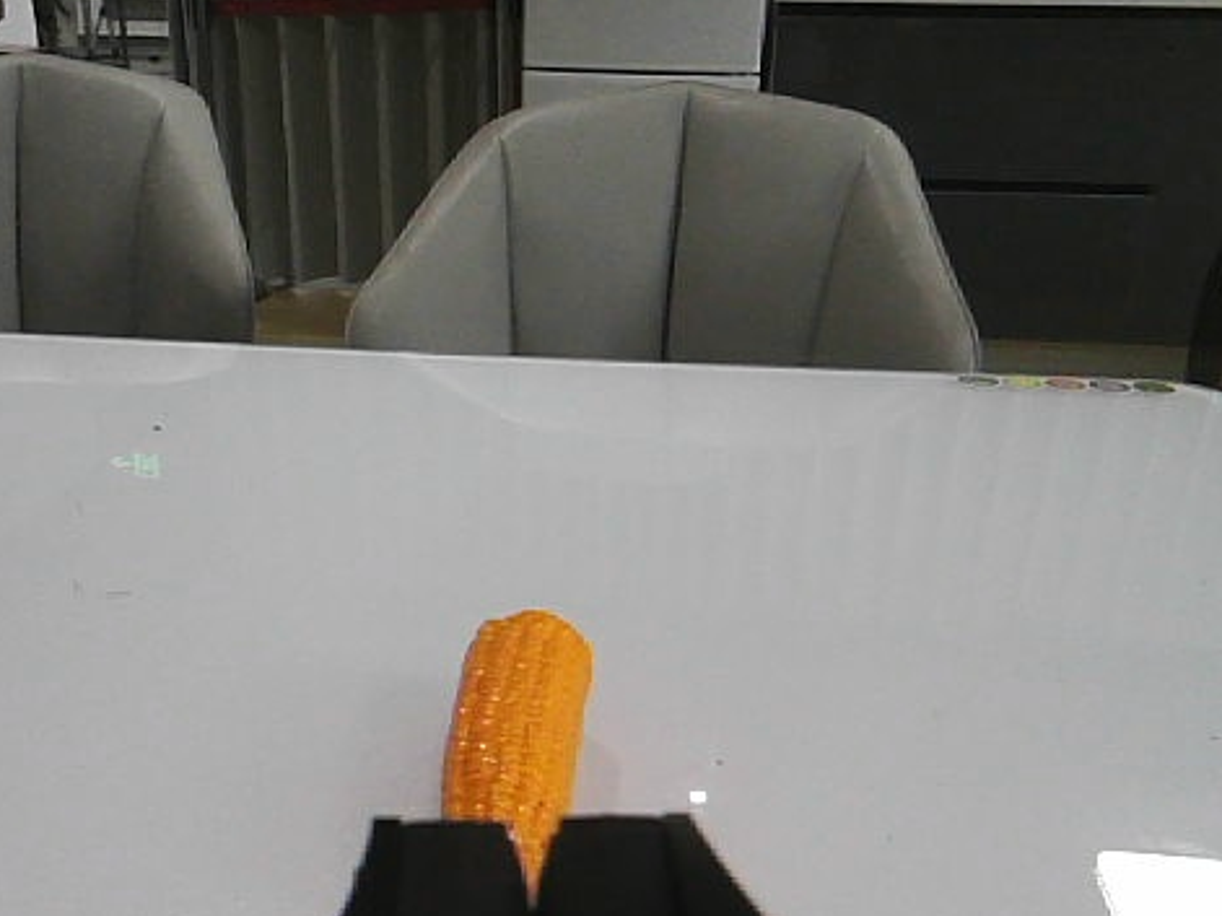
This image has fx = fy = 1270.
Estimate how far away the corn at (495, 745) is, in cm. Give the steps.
Physical size ~ 4.2 cm
Edges: (450, 737), (577, 762)
Size in the image = sqrt((577 - 450)**2 + (762 - 737)**2) = 129 px
Depth = focal length * physical size / size in the image = 1270 * 4.2 / 129 = 41.3 cm
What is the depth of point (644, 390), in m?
0.85
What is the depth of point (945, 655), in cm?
53.3
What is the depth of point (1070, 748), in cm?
47.2
